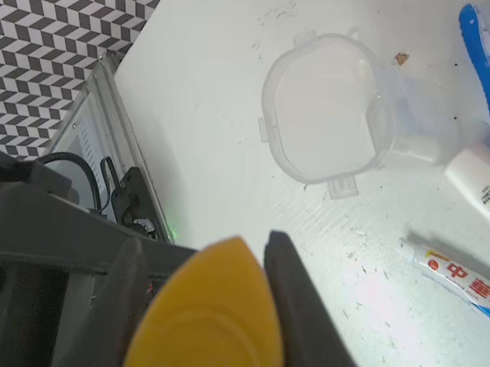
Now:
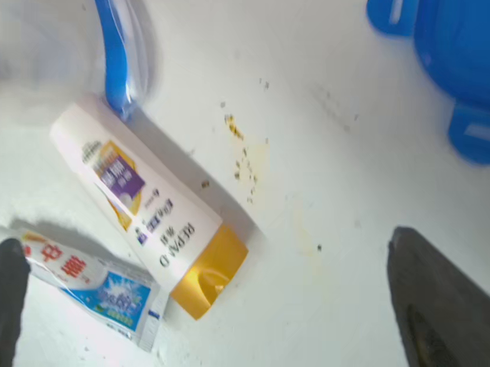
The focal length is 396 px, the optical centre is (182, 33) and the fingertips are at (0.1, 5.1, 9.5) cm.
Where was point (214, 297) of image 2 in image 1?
out of view
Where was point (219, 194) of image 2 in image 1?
out of view
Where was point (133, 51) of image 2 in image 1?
out of view
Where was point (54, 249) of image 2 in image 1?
[459, 268]
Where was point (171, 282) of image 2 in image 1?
out of view
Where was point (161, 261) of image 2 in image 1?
out of view
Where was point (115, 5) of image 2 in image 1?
out of view
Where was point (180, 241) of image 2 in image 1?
out of view
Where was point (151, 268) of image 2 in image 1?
out of view
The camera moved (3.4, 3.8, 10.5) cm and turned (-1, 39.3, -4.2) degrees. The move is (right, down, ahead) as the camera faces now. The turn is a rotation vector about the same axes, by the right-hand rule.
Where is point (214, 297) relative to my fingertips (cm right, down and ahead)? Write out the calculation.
Match in image 1: out of view, so can't triangulate
Estimated depth ~ 18.9 cm
Right of the camera ~ 1.4 cm
Down from the camera ~ 11.8 cm
Offset = (right, down, depth) - fingertips = (1.4, 11.8, 18.9) - (0.1, 5.1, 9.5) = (1.3, 6.7, 9.4) cm
Between the fingers? no
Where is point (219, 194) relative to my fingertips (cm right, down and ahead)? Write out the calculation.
Match in image 1: out of view, so can't triangulate
Estimated depth ~ 22.0 cm
Right of the camera ~ 2.0 cm
Down from the camera ~ 8.4 cm
Offset = (right, down, depth) - fingertips = (2.0, 8.4, 22.0) - (0.1, 5.1, 9.5) = (1.9, 3.3, 12.5) cm
Between the fingers? no
